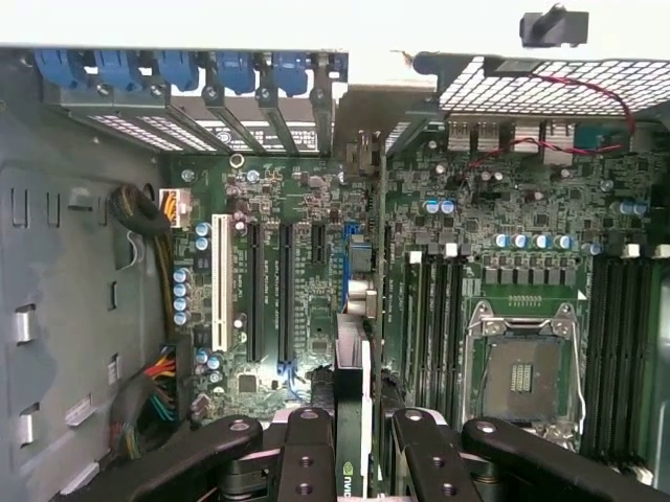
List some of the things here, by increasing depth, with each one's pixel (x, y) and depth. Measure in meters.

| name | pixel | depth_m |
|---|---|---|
| blue plastic clip | [236, 70] | 0.141 |
| blue plastic clip | [180, 69] | 0.142 |
| blue plastic clip | [118, 69] | 0.142 |
| blue plastic clip | [65, 69] | 0.142 |
| blue plastic clip | [289, 74] | 0.143 |
| white PCI slot | [222, 249] | 0.256 |
| blue silver capacitor | [432, 207] | 0.257 |
| blue silver capacitor | [447, 207] | 0.257 |
| black RAM slot | [318, 235] | 0.258 |
| blue silver capacitor | [202, 229] | 0.259 |
| blue silver capacitor | [201, 244] | 0.259 |
| blue silver capacitor | [520, 241] | 0.260 |
| black PCIe slot | [255, 267] | 0.260 |
| blue silver capacitor | [561, 242] | 0.260 |
| blue silver capacitor | [182, 275] | 0.260 |
| blue silver capacitor | [182, 303] | 0.261 |
| blue silver capacitor | [181, 318] | 0.262 |
| black RAM slot | [286, 278] | 0.262 |
| blue silver capacitor | [202, 355] | 0.264 |

